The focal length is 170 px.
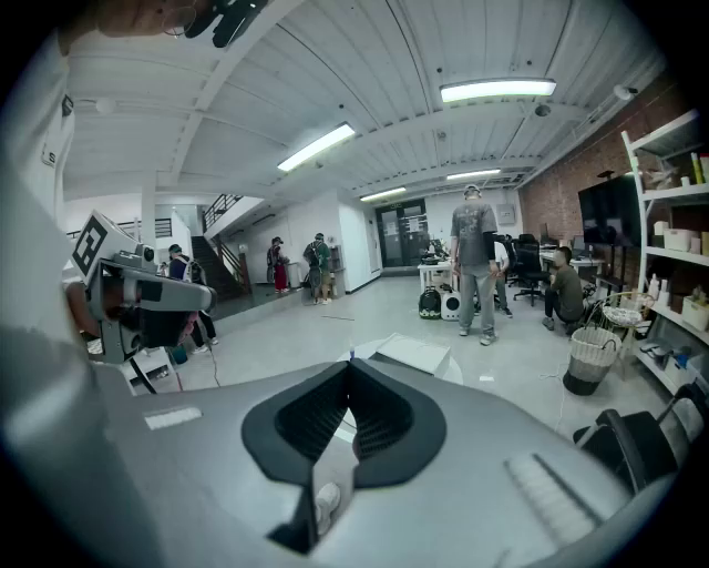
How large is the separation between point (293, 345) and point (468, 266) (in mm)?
2331

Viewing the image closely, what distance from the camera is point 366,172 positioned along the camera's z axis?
356.1 cm

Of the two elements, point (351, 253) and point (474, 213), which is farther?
point (351, 253)

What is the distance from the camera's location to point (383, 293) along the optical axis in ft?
13.278

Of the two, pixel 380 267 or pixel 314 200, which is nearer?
pixel 314 200

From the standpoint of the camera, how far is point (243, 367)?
1.686 meters

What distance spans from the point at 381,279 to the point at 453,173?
150.94 inches

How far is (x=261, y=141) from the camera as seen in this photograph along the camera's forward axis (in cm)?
190.2

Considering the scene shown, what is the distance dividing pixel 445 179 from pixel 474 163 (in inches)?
37.51

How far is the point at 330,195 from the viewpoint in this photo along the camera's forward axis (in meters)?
4.182

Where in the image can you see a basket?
[587, 361]

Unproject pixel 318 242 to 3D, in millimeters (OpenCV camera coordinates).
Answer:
(-675, -836, 3686)

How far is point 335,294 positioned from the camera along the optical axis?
166.59 inches

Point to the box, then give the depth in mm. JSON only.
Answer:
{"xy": [414, 355], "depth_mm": 553}

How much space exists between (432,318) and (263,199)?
4.484m

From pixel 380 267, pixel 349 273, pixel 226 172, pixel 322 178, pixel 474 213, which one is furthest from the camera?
pixel 380 267

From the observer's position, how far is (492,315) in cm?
143.7

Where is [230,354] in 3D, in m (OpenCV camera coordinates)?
(-1.650, 1.047, 1.976)

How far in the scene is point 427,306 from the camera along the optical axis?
7.779 feet
